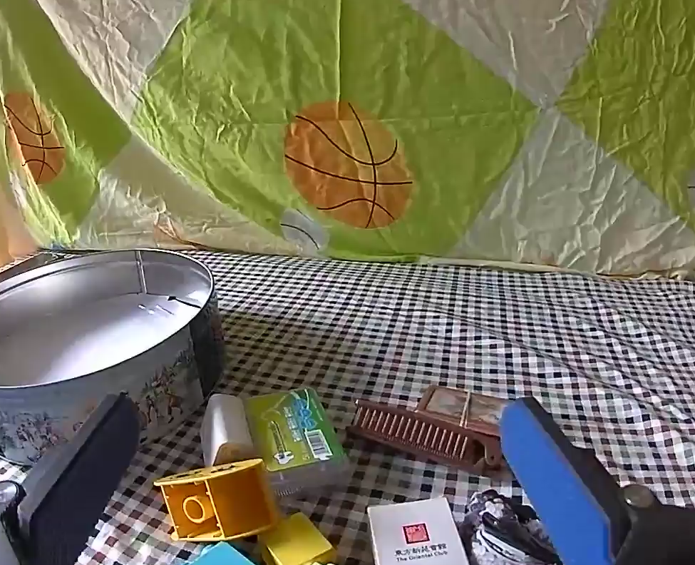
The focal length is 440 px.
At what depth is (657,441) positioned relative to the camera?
0.24m

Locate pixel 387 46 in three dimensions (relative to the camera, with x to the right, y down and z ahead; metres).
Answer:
(0.049, -0.267, 0.445)

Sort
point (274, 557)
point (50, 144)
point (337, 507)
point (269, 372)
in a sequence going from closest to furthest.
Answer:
point (274, 557) → point (337, 507) → point (269, 372) → point (50, 144)

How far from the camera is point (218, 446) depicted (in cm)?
21.8

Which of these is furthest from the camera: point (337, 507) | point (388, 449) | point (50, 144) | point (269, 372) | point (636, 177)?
point (50, 144)

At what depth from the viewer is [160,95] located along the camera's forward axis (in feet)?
1.64

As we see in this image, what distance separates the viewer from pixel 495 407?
10.83 inches

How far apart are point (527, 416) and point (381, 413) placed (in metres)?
0.18

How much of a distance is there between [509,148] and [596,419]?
12.68 inches

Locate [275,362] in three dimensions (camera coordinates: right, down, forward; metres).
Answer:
(-0.060, 0.068, 0.361)

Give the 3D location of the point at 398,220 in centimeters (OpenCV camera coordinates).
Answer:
(6.3, -7.6, 53.4)

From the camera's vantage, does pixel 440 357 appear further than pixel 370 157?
No

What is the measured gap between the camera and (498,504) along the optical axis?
0.604 ft

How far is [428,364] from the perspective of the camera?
35.9 centimetres

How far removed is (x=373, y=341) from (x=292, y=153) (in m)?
0.26

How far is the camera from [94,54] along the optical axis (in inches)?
19.15

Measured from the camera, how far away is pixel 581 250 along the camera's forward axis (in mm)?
502

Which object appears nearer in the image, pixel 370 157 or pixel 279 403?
pixel 279 403

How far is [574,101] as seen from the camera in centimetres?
43.3

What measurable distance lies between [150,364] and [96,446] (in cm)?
18.4

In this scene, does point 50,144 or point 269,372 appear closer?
point 269,372

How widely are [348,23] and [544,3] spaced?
0.23m

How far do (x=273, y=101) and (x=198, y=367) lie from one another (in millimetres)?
338
